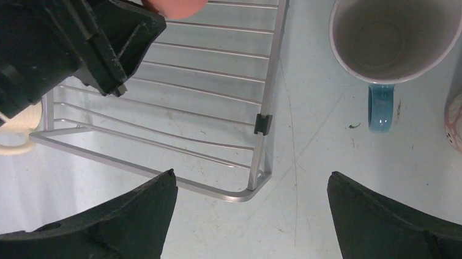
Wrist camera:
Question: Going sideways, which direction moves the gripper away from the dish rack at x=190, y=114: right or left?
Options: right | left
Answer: right

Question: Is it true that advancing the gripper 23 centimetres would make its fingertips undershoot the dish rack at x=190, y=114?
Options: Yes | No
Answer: No

